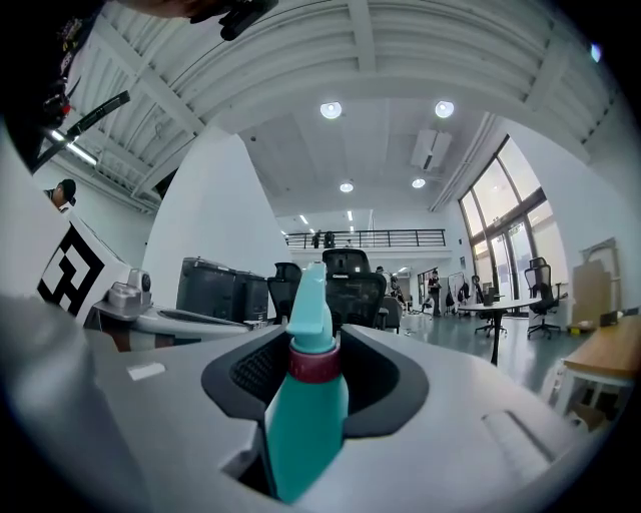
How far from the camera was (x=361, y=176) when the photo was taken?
673.1cm

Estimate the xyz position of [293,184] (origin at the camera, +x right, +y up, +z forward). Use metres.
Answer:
(-1.399, 3.681, 7.787)

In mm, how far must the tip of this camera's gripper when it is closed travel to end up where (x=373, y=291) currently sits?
1028

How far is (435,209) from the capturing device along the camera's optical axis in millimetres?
6784

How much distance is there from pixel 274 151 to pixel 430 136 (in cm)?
625.4

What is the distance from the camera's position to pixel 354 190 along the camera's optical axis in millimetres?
7651

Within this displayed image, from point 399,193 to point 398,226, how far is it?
1.78 m

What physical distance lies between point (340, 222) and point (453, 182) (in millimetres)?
5965

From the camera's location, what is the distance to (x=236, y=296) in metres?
2.22

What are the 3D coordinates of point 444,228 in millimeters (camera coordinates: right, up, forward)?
(6531, 1234, 6601)

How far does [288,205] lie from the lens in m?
8.93

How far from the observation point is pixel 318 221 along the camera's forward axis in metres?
8.76

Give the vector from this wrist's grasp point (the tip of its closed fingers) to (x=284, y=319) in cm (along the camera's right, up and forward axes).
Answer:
(-39.6, -72.2, 154.6)

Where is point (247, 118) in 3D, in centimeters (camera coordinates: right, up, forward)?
(-86.0, 160.4, 136.1)

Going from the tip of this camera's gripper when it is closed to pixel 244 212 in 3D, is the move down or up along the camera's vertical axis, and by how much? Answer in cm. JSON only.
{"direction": "up", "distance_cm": 94.6}

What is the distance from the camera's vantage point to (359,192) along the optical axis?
7.70m

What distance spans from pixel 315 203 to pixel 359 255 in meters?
8.07

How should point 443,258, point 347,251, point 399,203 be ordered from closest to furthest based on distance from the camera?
point 347,251, point 443,258, point 399,203

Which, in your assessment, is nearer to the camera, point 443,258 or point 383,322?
point 383,322

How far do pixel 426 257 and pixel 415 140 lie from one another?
519.3 cm

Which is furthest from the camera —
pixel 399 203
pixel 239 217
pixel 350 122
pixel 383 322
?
pixel 399 203

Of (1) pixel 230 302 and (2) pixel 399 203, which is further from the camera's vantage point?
(2) pixel 399 203

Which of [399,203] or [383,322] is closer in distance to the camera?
[383,322]

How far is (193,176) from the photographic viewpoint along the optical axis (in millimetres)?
1171

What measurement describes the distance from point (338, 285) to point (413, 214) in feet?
27.01

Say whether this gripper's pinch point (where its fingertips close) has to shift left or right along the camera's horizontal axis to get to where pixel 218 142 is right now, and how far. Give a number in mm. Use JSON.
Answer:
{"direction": "left", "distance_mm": 1223}

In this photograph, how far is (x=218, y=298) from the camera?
1640 mm
